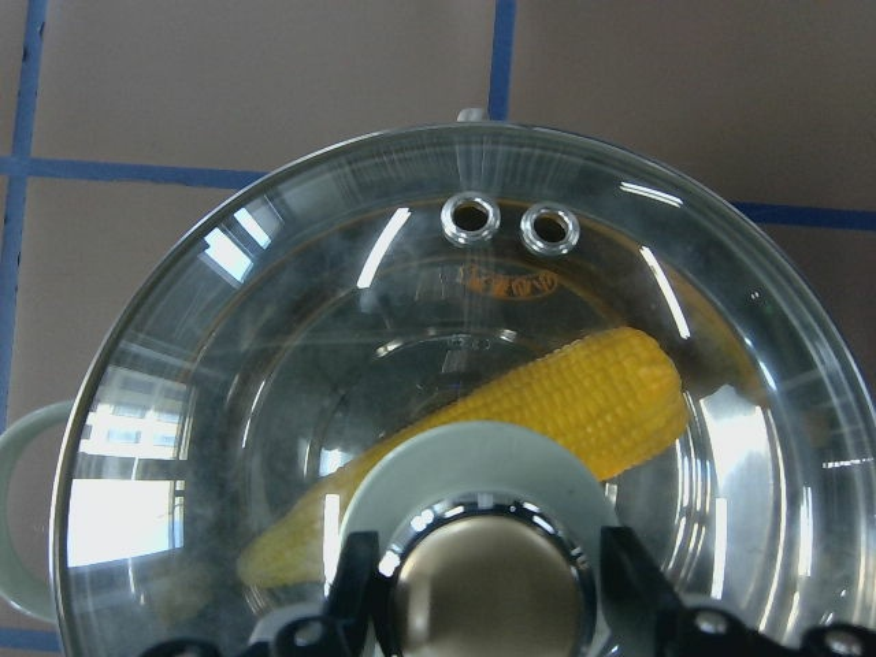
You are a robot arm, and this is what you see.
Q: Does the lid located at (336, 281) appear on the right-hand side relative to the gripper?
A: Nope
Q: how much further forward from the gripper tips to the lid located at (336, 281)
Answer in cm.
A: Approximately 7.0 cm.
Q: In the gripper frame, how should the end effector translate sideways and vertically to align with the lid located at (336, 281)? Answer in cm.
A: Shift 4.9 cm left and 6.9 cm up.
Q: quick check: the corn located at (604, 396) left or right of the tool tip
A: Going by the photo, right.
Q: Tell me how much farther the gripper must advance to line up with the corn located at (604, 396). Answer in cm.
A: Roughly 6.7 cm ahead of the tips.
